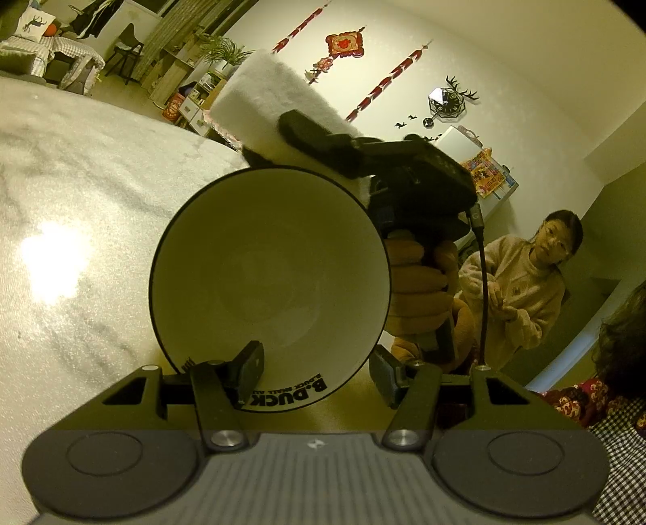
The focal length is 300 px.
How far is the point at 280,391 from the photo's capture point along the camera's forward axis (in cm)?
14.7

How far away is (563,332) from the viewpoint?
6.715 ft

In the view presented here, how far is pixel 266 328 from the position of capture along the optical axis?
16.2 cm

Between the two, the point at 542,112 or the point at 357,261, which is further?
the point at 542,112

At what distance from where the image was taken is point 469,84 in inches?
76.61

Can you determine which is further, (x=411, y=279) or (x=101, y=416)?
(x=411, y=279)

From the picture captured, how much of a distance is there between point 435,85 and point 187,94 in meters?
2.74

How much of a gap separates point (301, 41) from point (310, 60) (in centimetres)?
35.6

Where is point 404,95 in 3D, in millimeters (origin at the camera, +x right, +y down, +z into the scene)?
(778, -1623, 2215)

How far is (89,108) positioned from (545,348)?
3.20m

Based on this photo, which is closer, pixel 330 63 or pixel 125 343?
pixel 125 343

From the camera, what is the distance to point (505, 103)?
1.83 m

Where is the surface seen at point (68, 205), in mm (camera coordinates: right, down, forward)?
(-170, -51, 150)

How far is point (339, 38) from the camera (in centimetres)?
240.1

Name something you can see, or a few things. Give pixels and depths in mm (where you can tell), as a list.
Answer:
- white sponge (271,97)
- bowl (269,282): 162 mm
- white marbled counter (81,194): 167 mm

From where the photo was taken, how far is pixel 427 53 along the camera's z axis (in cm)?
206.6

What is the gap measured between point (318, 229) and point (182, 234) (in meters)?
0.07

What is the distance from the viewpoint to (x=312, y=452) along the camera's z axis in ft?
0.20
